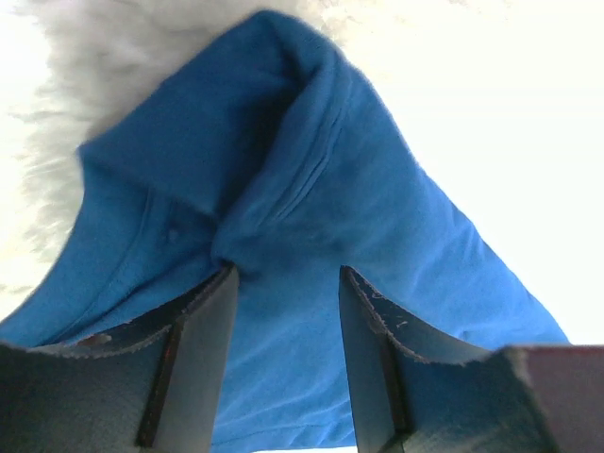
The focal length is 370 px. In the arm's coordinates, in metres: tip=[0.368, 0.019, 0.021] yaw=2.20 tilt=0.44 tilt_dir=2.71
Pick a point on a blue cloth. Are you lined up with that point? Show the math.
Blue cloth: at (265, 160)
Where the gripper would land: (285, 272)
Error right in the picture ≈ -0.005 m
Error up in the picture ≈ 0.051 m
Picture right, in the arm's axes = (cos(yaw), sin(yaw)) = (cos(2.20), sin(2.20)) = (-0.589, 0.808)
Picture up, in the arm's axes = (-sin(yaw), cos(yaw)) = (-0.808, -0.589)
Move = error right × picture right + error up × picture up = -0.005 × (-0.589, 0.808) + 0.051 × (-0.808, -0.589) = (-0.038, -0.034) m
Target = tip + move = (0.368, 0.019) + (-0.038, -0.034) = (0.330, -0.015) m
Distance to move = √((-0.038)² + (-0.034)²) = 0.051 m
Lined up (within 0.02 m)? 0.051 ≥ 0.02, so no
